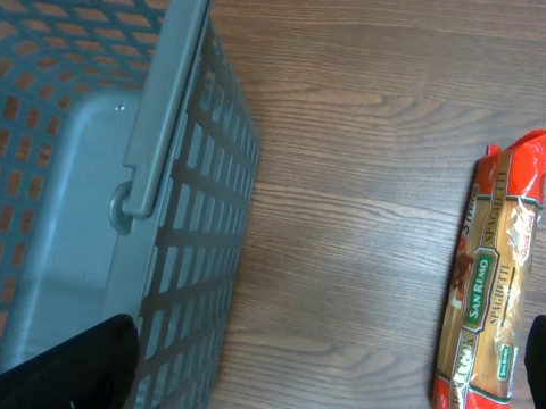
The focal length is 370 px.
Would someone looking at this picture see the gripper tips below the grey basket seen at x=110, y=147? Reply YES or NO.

YES.

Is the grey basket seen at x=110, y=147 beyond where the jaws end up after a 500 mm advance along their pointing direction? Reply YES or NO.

NO.

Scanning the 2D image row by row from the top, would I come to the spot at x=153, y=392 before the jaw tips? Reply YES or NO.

NO.

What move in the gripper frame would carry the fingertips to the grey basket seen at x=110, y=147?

261 mm left, 59 mm down, 358 mm forward.

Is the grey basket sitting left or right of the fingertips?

Left.

